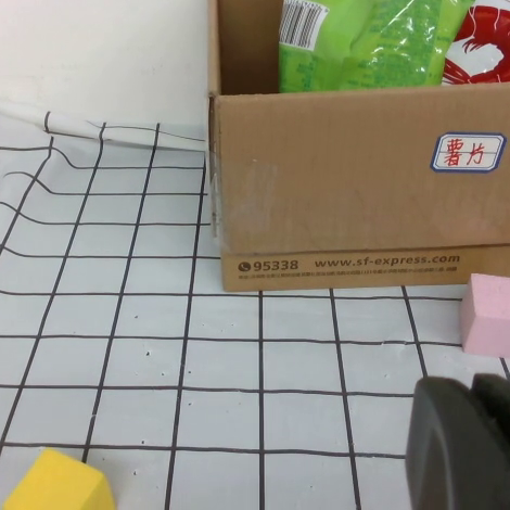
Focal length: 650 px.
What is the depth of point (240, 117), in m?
0.36
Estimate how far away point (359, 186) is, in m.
0.40
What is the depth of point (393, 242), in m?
0.43
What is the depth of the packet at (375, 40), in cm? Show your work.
Actual span ≈ 10.6 cm
Edge pixels: (279, 40), (451, 40)
Span in pixels = 451 - 279 = 172 px
Depth = focal length · actual span / span in pixels = 650 · 10.6 / 172 = 40.1 cm
